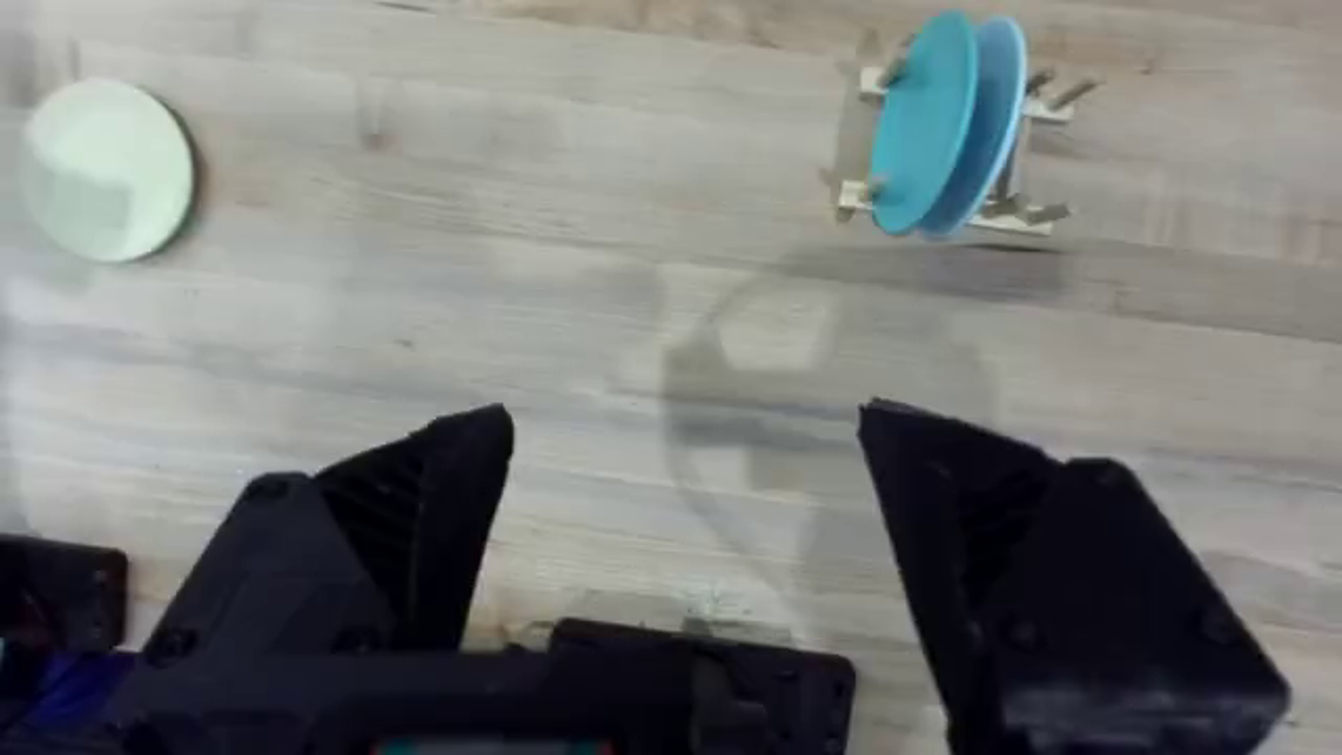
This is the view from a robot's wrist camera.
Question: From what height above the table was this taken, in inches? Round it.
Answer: 19

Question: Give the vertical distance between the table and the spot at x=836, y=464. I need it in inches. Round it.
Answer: 0

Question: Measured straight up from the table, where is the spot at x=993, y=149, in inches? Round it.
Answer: 4

